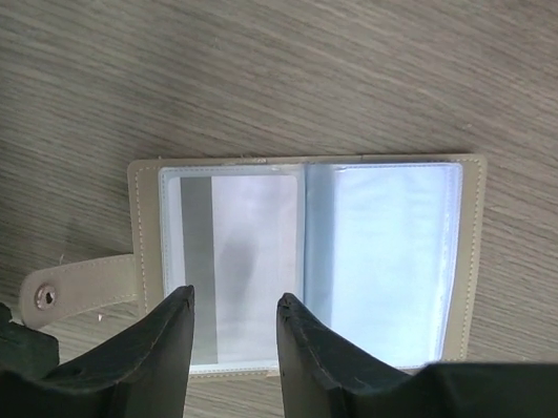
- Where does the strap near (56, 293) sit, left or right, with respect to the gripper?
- Left.
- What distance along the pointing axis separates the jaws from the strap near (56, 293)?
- 0.4 in.
